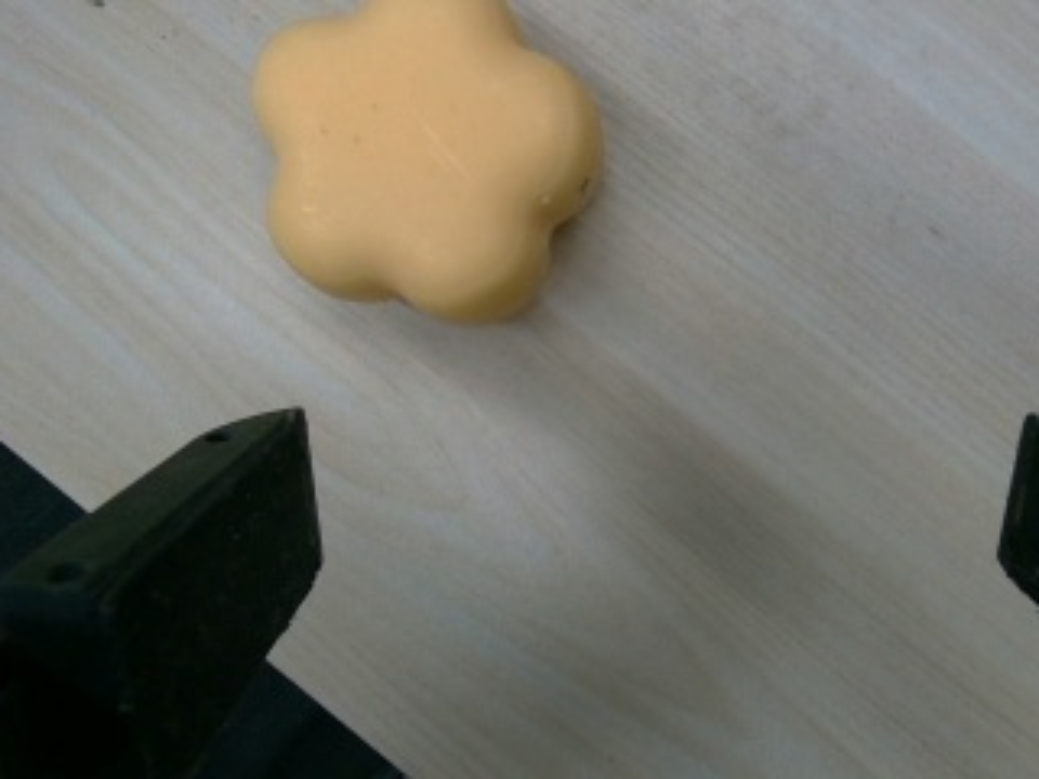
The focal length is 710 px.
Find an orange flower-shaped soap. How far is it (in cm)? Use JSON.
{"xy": [433, 128], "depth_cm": 12.1}
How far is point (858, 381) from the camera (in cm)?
15.0
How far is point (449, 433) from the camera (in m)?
0.160
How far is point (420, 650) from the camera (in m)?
0.163
